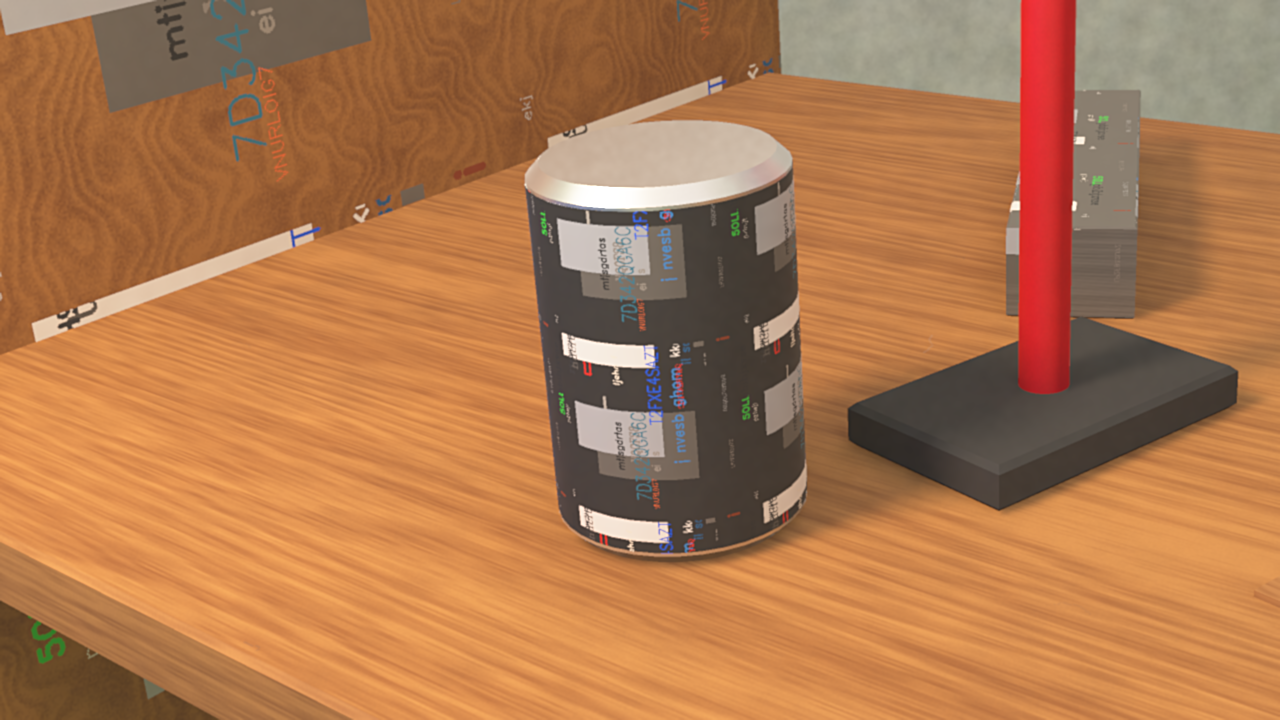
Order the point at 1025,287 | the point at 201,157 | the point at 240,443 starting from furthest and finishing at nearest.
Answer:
the point at 201,157, the point at 240,443, the point at 1025,287

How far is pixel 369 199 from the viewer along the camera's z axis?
81.8cm

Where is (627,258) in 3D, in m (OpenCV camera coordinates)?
(-0.003, -0.026, 0.459)

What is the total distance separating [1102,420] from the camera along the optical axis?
1.728 ft

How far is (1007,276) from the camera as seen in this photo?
0.642 meters

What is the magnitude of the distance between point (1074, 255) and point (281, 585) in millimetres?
307

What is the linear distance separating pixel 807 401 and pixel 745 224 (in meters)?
0.142

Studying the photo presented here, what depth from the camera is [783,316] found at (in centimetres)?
48.3

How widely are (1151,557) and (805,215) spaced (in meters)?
0.327

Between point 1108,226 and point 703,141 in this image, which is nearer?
point 703,141

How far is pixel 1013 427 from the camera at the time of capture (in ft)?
1.728

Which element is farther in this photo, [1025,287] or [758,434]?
[1025,287]

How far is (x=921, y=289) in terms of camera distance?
2.236 ft

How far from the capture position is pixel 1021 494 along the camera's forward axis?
0.511m

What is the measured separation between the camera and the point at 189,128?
73.6 centimetres

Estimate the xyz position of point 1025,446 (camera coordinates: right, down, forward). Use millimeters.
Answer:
(112, 25, 514)

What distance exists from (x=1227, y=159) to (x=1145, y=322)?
0.683 feet
